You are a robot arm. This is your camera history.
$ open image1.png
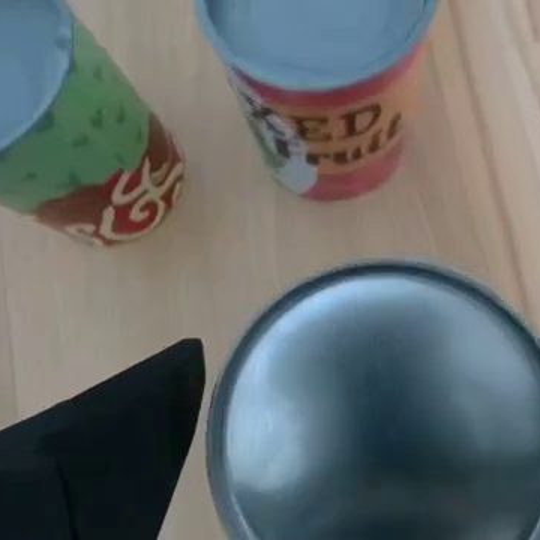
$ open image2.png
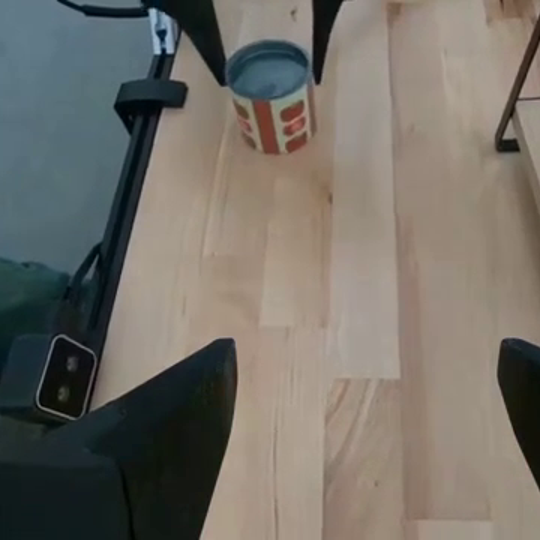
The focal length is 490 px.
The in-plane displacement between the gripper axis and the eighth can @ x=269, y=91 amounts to 2.1 in to the left and 2.1 in up.
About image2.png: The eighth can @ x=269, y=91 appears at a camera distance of 13.7 in.
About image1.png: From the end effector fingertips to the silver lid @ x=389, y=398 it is 1.0 in.
